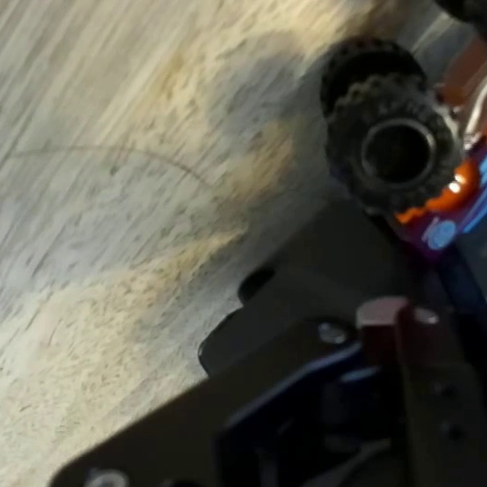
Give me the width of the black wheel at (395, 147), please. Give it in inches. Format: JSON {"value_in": 1.1}
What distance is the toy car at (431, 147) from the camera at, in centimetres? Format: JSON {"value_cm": 13.4}
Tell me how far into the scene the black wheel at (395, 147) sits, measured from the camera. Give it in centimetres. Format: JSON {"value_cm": 13.5}
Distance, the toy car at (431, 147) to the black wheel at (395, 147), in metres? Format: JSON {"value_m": 0.007}
